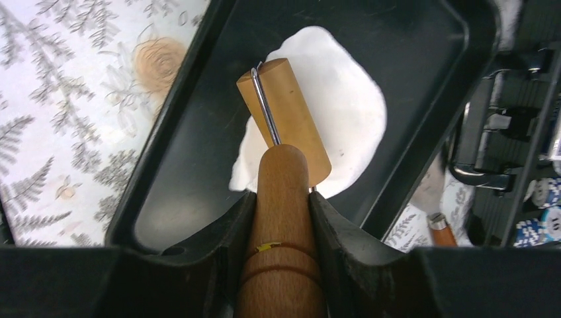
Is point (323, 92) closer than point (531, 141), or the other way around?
point (323, 92)

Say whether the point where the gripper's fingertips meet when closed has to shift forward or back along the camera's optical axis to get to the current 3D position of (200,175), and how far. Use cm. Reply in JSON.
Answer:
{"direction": "forward", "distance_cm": 8.7}

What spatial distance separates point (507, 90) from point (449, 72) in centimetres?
8.2

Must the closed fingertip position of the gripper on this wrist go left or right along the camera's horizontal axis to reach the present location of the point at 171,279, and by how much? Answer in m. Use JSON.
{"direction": "left", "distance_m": 0.018}

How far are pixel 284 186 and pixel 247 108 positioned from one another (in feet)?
0.395

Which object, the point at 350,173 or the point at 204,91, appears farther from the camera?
the point at 350,173

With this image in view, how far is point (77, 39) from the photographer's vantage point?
0.182m

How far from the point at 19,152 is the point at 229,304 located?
0.651 feet

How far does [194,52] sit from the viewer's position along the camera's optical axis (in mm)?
202

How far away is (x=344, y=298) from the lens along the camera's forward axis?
6.8 cm

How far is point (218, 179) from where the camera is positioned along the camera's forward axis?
0.242 m

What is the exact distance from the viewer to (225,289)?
0.083 m

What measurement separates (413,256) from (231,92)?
0.671 feet

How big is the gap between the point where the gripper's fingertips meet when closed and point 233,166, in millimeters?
103

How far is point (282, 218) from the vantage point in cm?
11.2

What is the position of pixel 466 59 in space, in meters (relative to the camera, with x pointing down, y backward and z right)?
(-0.099, -0.274, 0.178)

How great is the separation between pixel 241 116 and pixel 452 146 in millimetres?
232

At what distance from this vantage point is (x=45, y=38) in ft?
0.581

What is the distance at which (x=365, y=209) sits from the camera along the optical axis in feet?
1.001

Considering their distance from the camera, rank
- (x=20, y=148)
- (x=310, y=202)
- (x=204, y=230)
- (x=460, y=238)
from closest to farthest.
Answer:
1. (x=204, y=230)
2. (x=310, y=202)
3. (x=20, y=148)
4. (x=460, y=238)

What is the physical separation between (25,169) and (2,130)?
28mm

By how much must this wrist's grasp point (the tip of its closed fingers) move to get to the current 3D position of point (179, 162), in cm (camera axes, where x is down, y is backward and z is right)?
(-1.8, -7.8, -8.2)

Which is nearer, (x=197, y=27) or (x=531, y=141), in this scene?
(x=197, y=27)

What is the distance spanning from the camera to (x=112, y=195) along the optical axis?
0.219 m

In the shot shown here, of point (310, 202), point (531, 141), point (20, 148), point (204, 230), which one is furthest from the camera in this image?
point (531, 141)

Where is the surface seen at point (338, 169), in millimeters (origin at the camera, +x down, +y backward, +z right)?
(6, -261, 50)

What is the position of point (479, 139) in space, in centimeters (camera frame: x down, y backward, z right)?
(-2.4, -29.7, 20.6)
